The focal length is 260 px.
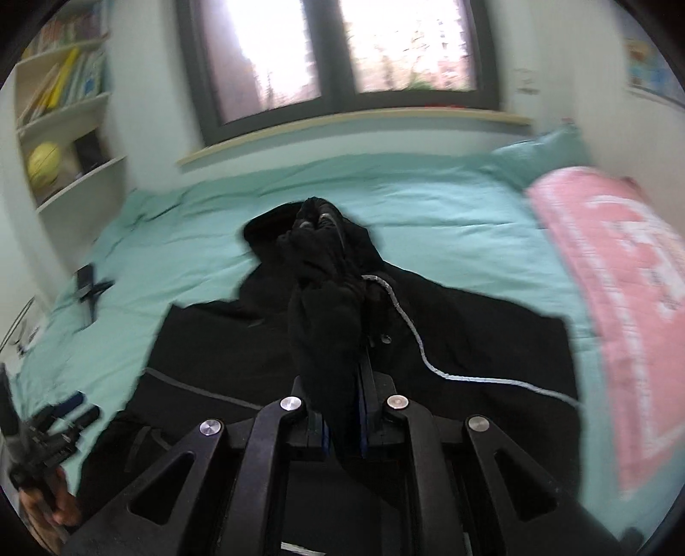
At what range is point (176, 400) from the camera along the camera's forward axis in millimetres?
299

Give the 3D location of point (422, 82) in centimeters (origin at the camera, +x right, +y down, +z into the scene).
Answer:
(26.3, -69.5, 66.7)

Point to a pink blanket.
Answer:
(620, 291)

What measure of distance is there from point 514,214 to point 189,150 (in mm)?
1105

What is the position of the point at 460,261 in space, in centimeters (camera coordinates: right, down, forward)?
(21.3, -5.1, 45.9)

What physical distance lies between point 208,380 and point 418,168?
72.9 centimetres

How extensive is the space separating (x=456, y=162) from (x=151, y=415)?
3.013ft

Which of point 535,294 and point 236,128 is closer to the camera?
point 535,294

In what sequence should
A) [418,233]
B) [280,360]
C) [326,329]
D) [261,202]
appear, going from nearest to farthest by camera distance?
[326,329] < [280,360] < [418,233] < [261,202]

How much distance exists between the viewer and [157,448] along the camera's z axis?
9.45 inches

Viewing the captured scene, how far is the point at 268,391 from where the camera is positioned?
31.1 cm

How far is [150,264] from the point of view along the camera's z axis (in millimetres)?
613

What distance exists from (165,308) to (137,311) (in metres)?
0.097

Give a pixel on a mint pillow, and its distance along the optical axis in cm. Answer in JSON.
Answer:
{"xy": [539, 158], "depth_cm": 50.0}

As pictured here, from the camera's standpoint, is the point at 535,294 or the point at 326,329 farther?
the point at 535,294

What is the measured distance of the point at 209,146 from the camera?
842 millimetres

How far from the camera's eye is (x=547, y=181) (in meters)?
0.493

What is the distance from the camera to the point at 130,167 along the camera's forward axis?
81.4 centimetres

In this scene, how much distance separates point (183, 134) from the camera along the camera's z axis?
758 millimetres
